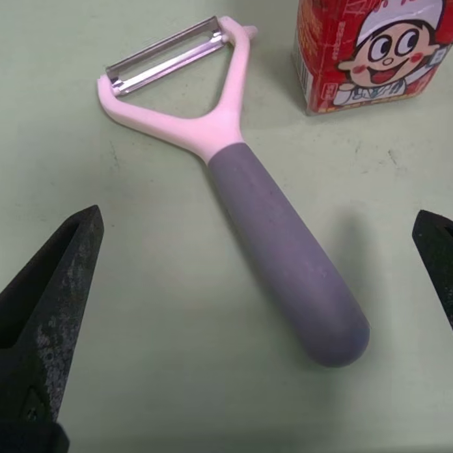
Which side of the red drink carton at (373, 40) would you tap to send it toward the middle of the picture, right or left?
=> right
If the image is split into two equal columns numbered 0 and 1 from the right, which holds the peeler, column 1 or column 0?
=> column 0
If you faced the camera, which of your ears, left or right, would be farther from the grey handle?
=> right
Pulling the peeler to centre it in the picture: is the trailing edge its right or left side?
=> right
